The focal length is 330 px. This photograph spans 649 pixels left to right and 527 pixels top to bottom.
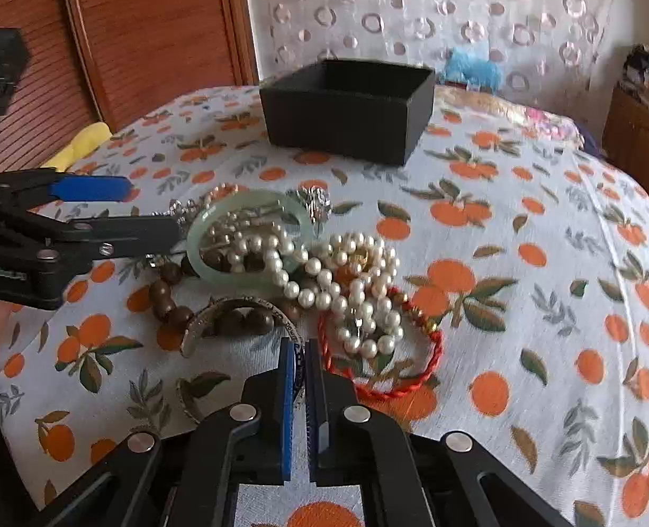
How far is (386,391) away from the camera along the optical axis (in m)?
0.130

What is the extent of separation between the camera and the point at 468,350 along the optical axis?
0.459ft

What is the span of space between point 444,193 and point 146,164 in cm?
28.4

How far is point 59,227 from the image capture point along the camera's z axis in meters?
0.091

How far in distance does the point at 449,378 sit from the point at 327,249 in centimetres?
9.2

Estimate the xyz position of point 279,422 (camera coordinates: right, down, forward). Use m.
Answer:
(-0.011, 0.041, 0.077)

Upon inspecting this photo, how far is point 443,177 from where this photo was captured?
0.236 meters

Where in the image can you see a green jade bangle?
[201,257]

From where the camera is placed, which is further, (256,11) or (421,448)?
(256,11)

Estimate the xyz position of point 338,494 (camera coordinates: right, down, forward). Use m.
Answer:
(0.007, 0.087, 0.101)

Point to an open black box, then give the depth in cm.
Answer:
(343, 123), 23.7 cm

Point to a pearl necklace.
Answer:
(343, 281)

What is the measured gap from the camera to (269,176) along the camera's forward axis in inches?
9.76

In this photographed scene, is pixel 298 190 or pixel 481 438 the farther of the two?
pixel 298 190

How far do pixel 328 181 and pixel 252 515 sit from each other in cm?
21.5

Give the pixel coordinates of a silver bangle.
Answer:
[243, 308]

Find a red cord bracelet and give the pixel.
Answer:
(407,380)

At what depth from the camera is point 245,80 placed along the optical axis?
132.8cm

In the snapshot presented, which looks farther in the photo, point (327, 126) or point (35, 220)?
point (327, 126)

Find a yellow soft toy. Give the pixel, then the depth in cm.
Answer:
[84,144], 53.7 cm

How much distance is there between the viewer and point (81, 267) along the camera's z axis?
0.100m

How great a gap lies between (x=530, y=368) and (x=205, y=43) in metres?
1.401

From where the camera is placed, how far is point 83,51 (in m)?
0.577
